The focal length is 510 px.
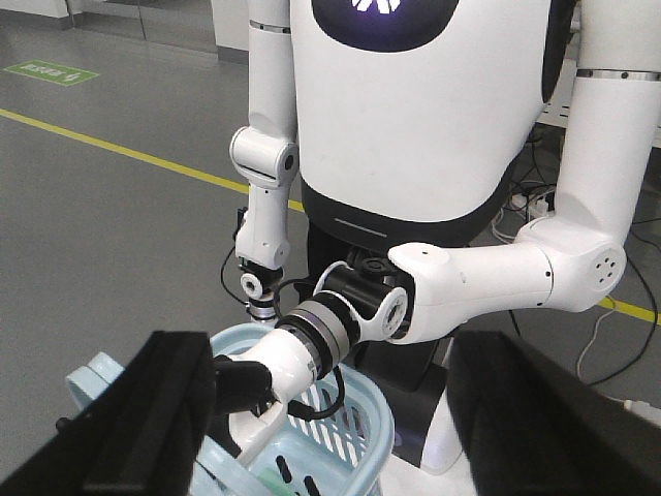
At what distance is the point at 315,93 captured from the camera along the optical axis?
59.1 cm

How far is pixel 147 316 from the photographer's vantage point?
1677 mm

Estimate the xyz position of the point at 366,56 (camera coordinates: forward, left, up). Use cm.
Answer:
(52.4, -3.8, 18.1)

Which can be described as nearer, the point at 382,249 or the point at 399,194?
the point at 399,194

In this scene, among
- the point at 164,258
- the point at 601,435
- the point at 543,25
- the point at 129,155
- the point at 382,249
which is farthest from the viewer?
the point at 129,155

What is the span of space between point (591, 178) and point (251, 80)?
1.566 feet

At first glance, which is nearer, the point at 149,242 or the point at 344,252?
the point at 344,252

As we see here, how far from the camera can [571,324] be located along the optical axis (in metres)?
1.654

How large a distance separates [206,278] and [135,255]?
1.062 ft

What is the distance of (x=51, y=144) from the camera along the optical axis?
2.796 m

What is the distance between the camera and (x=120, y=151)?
2.716 m

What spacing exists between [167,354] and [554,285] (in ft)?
1.661

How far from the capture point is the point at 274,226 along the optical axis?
0.877 meters

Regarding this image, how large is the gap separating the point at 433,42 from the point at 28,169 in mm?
2607

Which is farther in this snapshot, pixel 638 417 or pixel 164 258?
pixel 164 258

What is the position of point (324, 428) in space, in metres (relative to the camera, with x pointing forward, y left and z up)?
(0.580, 0.005, -0.223)

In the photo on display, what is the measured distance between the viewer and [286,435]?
0.638 m

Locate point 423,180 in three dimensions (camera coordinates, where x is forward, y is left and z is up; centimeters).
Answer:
(56.4, -10.5, 5.7)

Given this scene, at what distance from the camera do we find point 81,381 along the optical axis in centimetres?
39.4

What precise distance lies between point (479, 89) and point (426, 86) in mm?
52

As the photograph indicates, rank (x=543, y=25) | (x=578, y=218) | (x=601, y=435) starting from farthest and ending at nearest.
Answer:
(x=578, y=218), (x=543, y=25), (x=601, y=435)

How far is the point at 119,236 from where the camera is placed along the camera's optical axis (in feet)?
6.760

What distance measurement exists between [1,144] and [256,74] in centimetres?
267.9
